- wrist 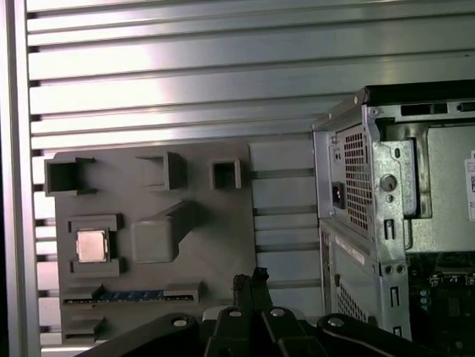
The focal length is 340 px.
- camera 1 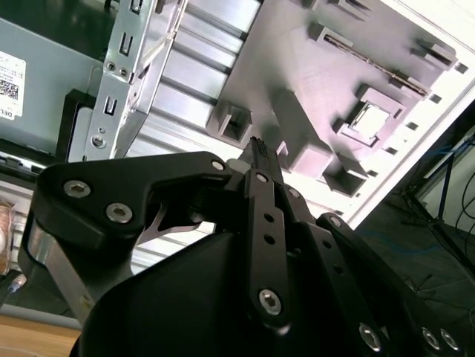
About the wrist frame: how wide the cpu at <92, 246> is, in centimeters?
Roughly 3 cm
